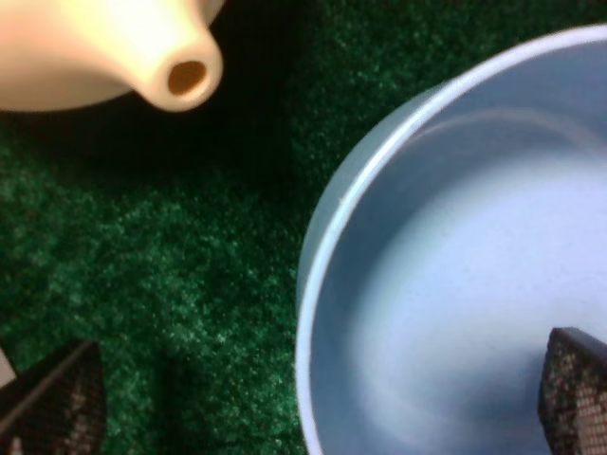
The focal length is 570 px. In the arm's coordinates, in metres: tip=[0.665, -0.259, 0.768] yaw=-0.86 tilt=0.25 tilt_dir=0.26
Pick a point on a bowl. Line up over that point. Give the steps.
Bowl: pixel (455, 285)
Where the gripper would land: (323, 377)
Offset right in the picture ≈ 0.041 m
Offset up in the picture ≈ 0.009 m
Picture right, in the arm's axes = (cos(yaw), sin(yaw)) = (cos(-0.86), sin(-0.86)) = (0.652, -0.758)
Picture up, in the arm's axes = (-sin(yaw), cos(yaw)) = (0.758, 0.652)
Move = offset right · picture right + offset up · picture up = 0.041 · (0.652, -0.758) + 0.009 · (0.758, 0.652) = (0.034, -0.025) m
Target = tip + move = (0.665, -0.259) + (0.034, -0.025) = (0.699, -0.284) m
Length of the move = √(0.034² + (-0.025)²) = 0.042 m
Lined up before the move (within 0.02 m)? 0.042 ≥ 0.02, so no
